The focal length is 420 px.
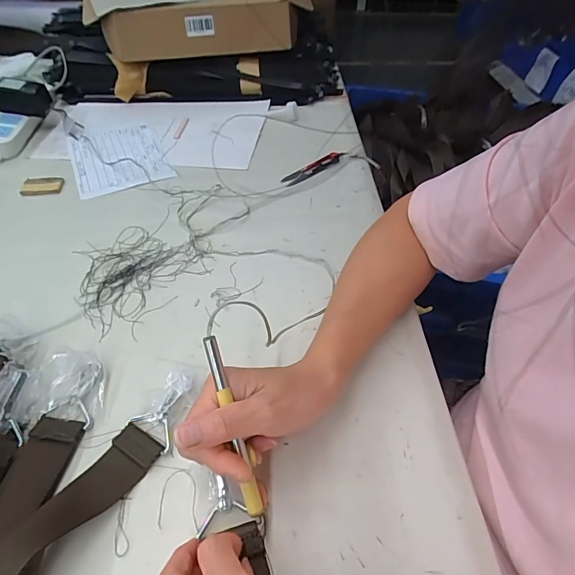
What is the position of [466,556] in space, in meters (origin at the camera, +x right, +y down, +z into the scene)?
(0.121, 0.182, 0.282)

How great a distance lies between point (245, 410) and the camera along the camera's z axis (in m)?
0.272

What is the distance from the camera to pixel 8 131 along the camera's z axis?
678mm

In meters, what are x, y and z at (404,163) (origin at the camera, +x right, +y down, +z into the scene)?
(0.287, -0.304, 1.021)

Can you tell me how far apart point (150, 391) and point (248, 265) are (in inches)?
7.32

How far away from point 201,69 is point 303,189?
40.9cm

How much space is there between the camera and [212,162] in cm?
66.3

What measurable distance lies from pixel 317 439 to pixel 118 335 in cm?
22.5

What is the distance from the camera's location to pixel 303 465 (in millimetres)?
329

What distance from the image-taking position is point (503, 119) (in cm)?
138.8

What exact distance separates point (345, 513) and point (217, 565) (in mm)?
115

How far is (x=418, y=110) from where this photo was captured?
140.8cm

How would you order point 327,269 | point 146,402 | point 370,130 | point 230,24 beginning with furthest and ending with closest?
1. point 370,130
2. point 230,24
3. point 327,269
4. point 146,402

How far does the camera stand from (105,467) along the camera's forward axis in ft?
1.068

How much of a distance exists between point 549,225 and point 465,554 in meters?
0.231

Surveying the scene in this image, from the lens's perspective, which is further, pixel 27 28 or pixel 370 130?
pixel 370 130

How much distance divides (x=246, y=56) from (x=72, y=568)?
880 mm

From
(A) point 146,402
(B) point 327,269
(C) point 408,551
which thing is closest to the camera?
(C) point 408,551

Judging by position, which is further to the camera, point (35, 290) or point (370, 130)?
point (370, 130)

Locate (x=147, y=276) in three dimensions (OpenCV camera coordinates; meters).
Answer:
(-0.161, -0.013, 0.481)

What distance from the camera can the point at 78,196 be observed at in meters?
0.612

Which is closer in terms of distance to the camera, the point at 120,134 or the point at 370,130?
the point at 120,134

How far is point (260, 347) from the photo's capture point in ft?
1.337
